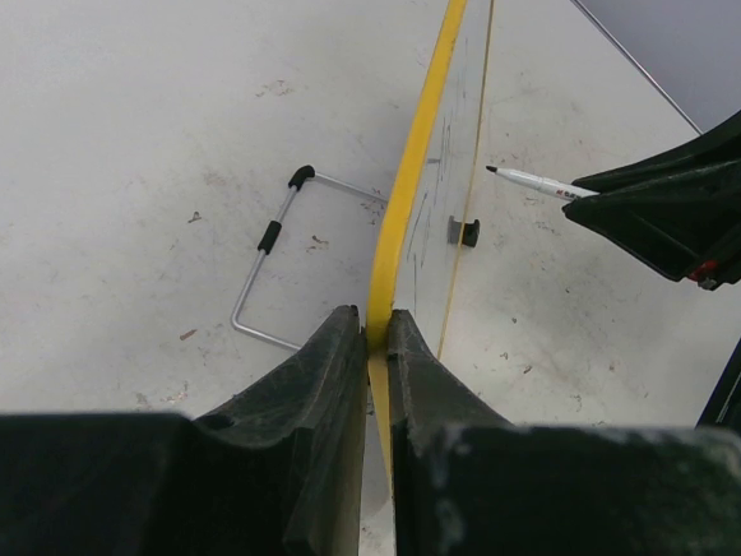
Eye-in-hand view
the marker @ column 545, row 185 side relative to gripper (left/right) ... right
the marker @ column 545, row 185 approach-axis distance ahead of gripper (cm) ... 17.3
